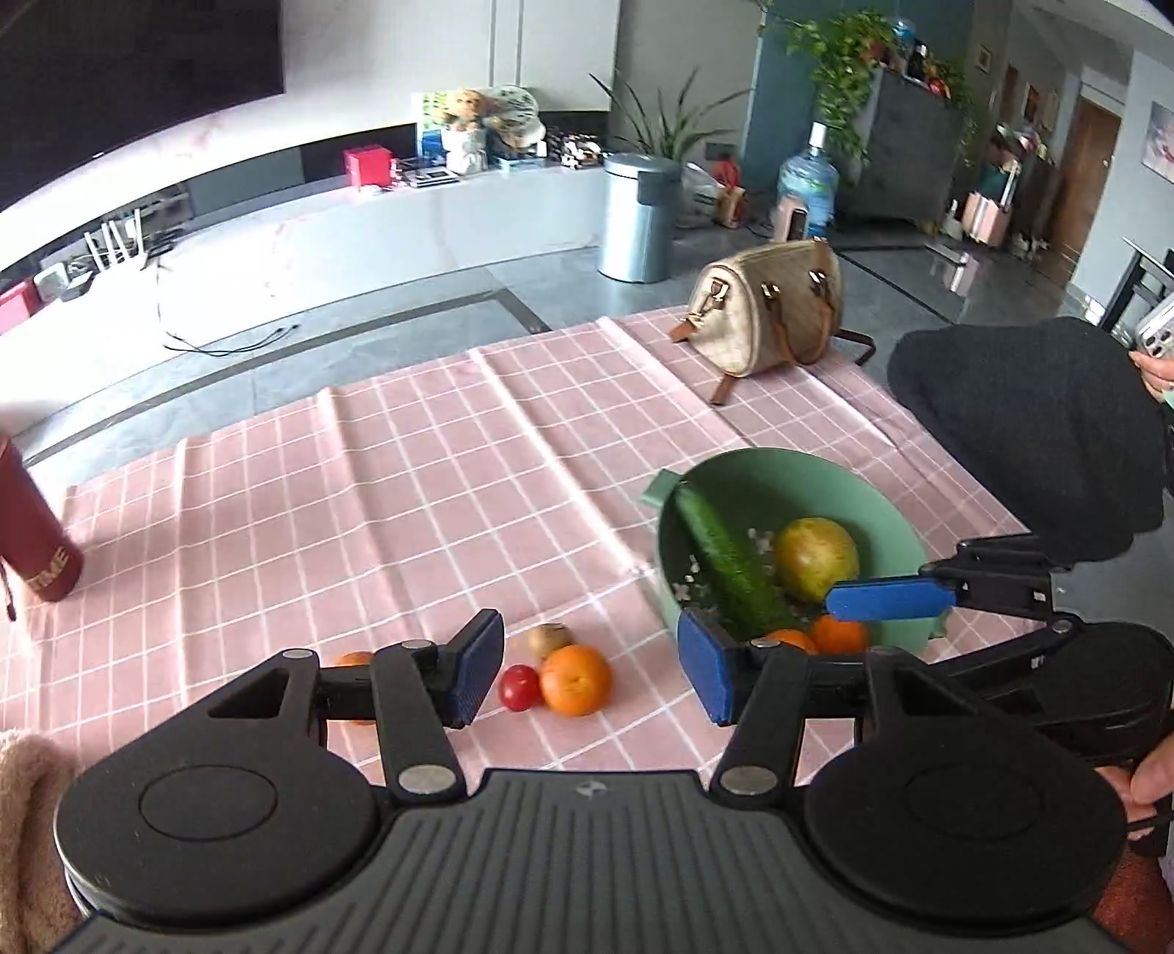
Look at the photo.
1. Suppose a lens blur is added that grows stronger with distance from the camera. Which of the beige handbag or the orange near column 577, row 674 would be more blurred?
the beige handbag
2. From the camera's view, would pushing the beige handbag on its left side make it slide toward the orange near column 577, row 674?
no
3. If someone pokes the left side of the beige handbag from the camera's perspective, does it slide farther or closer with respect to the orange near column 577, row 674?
farther
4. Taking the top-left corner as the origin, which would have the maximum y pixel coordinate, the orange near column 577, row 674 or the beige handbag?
the orange
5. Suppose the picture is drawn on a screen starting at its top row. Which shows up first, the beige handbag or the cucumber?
the beige handbag
